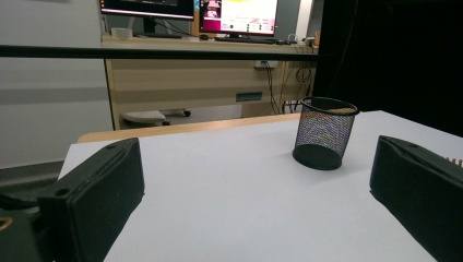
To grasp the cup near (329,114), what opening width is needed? 7.7 centimeters.
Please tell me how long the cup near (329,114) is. 12.6 centimeters.
